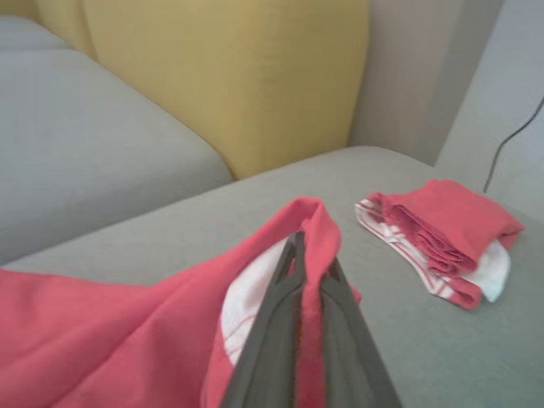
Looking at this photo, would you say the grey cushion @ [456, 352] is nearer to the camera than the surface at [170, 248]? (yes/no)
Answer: Yes.
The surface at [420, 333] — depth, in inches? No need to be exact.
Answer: 9in.
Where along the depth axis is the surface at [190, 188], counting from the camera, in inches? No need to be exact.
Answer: 22in.
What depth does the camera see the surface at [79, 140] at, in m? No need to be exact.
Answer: 0.53m.
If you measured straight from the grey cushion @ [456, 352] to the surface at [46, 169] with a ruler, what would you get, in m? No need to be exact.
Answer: 0.60m.
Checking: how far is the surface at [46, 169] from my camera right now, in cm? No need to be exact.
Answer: 47cm.
